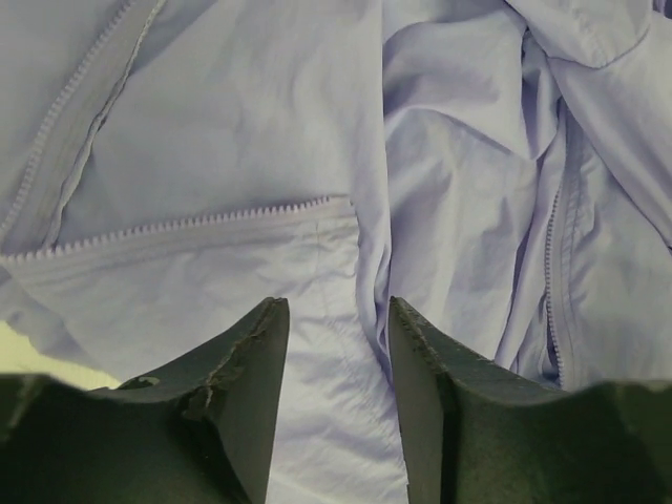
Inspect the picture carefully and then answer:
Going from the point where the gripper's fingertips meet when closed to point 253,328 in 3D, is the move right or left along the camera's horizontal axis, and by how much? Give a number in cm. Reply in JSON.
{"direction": "left", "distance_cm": 2.2}

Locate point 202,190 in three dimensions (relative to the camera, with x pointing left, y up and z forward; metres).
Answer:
(0.074, 0.036, 0.226)

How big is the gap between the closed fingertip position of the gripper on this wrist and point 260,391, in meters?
0.05

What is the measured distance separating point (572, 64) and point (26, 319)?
1.083 ft

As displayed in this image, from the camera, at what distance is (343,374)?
254 mm

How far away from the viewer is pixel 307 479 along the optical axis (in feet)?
0.84

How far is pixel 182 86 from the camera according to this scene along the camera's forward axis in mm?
211

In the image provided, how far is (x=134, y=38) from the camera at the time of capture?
20.0 cm

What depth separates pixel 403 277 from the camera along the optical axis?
26.0 cm

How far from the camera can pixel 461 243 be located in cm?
28.2

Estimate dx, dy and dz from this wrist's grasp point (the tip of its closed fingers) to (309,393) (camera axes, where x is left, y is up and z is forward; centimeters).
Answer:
(1.6, -6.3, 9.3)

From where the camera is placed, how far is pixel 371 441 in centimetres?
26.5

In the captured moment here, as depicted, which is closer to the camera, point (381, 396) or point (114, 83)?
point (114, 83)

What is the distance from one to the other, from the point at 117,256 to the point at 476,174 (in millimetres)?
220

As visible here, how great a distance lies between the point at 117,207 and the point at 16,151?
0.05 meters

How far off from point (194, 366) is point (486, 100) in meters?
0.20

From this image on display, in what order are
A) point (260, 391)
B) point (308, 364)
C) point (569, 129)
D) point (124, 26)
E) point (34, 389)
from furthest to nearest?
point (569, 129), point (308, 364), point (124, 26), point (260, 391), point (34, 389)

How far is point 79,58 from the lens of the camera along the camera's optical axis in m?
0.20

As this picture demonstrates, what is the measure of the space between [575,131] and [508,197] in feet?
0.23

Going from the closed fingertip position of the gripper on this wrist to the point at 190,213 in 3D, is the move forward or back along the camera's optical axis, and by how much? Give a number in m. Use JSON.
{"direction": "forward", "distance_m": 0.077}

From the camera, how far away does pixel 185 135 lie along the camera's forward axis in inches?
8.55

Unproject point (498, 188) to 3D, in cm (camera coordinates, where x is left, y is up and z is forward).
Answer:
(-11.1, 4.7, 28.2)

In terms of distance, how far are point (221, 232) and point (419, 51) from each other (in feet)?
0.47

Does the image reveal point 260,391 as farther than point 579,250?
No

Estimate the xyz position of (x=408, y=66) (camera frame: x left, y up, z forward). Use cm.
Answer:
(-3.9, 10.2, 22.1)

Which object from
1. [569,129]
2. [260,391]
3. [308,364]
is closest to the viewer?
[260,391]
